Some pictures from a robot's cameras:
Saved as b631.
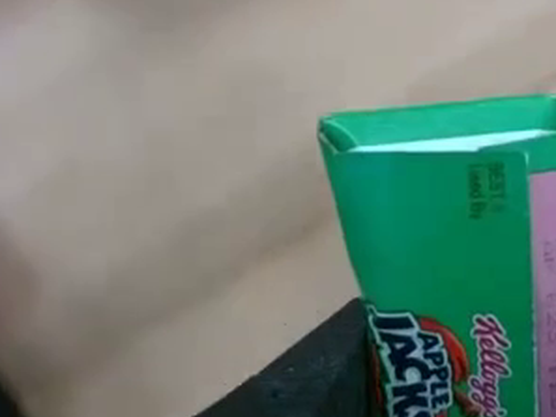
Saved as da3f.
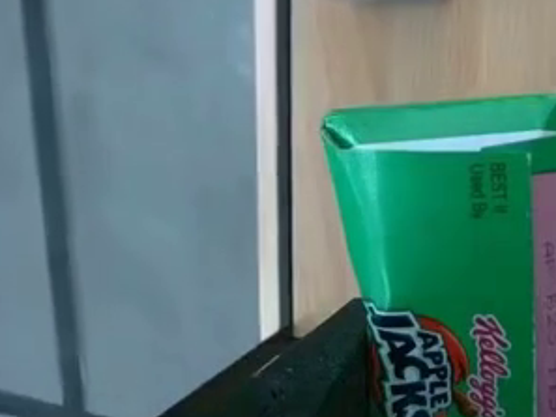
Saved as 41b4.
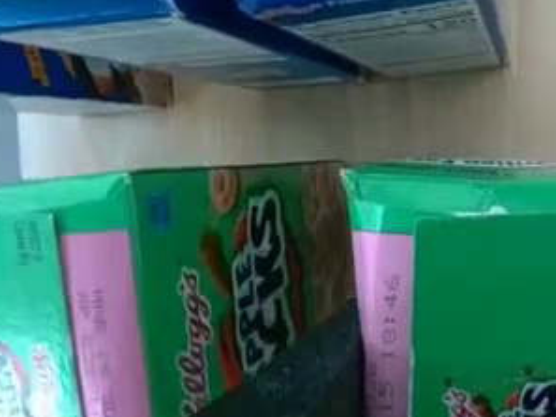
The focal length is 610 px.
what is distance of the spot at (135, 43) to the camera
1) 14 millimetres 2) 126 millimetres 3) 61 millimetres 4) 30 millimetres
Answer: 2
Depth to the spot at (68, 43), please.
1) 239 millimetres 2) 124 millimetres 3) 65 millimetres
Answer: 2
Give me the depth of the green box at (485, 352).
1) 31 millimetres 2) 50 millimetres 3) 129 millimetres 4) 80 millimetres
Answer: 4
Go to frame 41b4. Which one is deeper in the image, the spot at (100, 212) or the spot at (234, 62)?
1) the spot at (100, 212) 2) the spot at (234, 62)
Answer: 2
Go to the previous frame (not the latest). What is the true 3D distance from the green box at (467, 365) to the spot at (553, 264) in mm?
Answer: 18 millimetres
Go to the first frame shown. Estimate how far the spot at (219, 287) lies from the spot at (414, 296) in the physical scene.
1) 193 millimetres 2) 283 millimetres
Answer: 1
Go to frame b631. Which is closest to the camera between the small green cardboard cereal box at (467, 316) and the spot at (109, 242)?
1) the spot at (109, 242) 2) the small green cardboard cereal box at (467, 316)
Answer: 2
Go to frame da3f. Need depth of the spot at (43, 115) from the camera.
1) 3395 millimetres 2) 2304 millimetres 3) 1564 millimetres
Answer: 3
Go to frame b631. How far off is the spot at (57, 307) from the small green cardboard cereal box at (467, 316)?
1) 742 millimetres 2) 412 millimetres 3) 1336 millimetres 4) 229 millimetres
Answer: 4
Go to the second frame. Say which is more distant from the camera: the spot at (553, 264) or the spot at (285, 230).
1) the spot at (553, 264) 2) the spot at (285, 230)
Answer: 2
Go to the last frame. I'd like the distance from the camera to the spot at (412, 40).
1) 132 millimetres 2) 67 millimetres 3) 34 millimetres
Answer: 1
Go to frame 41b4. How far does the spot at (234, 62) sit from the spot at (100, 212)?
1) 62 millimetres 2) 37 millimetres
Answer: 1
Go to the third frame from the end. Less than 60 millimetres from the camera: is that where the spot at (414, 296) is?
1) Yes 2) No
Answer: 2
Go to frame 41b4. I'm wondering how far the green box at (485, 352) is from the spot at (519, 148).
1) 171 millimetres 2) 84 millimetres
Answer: 1
